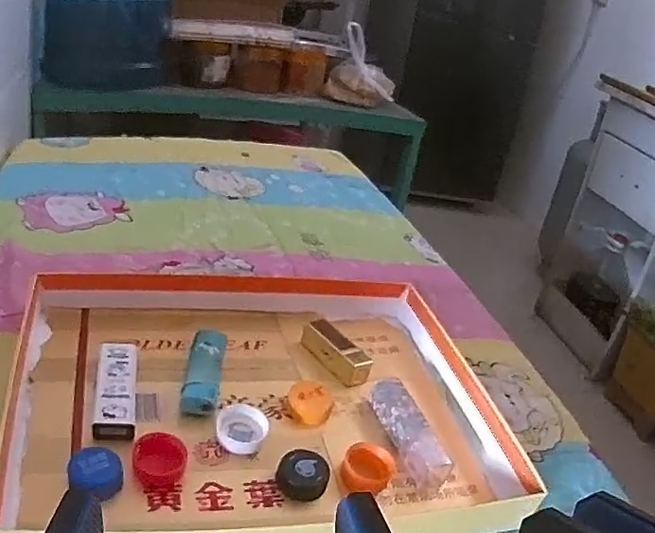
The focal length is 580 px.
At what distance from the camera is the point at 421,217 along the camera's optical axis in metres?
2.32

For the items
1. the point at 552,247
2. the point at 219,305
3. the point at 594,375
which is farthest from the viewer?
the point at 552,247

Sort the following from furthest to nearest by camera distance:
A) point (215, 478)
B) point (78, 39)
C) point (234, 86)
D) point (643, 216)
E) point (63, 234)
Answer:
1. point (643, 216)
2. point (234, 86)
3. point (78, 39)
4. point (63, 234)
5. point (215, 478)

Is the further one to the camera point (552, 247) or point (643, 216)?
point (552, 247)

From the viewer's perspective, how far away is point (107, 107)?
1049 millimetres

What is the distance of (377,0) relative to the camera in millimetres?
2236

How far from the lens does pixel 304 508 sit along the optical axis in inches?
11.89

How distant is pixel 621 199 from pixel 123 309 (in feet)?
4.75

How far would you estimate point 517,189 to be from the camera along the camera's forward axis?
2569 millimetres

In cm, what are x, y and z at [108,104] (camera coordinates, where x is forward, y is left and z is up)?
(104.4, 40.7, 32.4)

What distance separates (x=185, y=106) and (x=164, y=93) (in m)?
0.05

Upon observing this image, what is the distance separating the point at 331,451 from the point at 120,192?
42.0 centimetres

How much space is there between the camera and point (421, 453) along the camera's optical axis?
34.0 centimetres

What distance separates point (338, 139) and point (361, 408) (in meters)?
2.40

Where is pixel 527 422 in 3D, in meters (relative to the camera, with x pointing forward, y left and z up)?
(0.423, -0.158, -0.114)

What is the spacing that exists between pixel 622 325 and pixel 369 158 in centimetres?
137.2

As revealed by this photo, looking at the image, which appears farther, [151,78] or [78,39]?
[151,78]

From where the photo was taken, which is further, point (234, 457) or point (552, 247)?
point (552, 247)

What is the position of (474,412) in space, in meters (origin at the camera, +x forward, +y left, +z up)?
(0.390, -0.105, -0.098)

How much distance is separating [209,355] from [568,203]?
1.72 meters

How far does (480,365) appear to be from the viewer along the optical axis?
47.5 centimetres

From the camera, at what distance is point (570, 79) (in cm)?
226.9

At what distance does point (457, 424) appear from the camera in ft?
1.30
